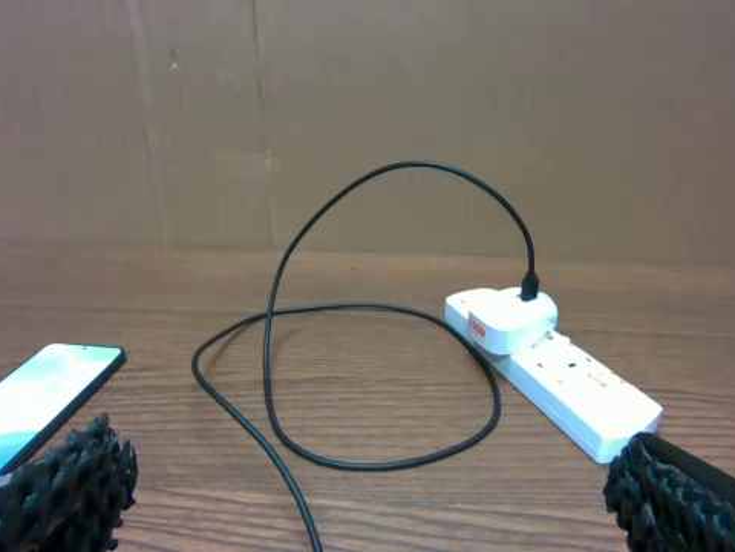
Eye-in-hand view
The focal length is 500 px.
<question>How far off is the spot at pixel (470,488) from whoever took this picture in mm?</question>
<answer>It's roughly 307 mm from the lens.</answer>
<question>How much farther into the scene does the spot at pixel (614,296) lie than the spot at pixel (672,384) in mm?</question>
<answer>Depth difference is 133 mm.</answer>
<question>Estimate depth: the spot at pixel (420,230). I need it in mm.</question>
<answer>I'd estimate 622 mm.</answer>
